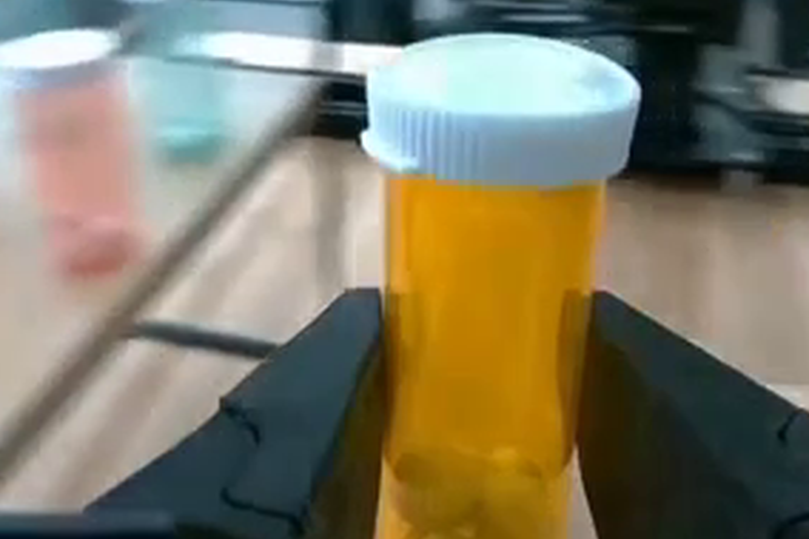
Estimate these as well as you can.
Can u tell how long the pink bottle seen at (64, 69) is
(A) 6 mm
(B) 14 mm
(C) 30 mm
(D) 64 mm

D

Any idea how wide the pink bottle seen at (64, 69) is?
(A) 26 mm
(B) 14 mm
(C) 51 mm

A

Estimate the distance from the camera to the pink bottle seen at (64, 69).
(A) 356 mm
(B) 564 mm
(C) 225 mm

C

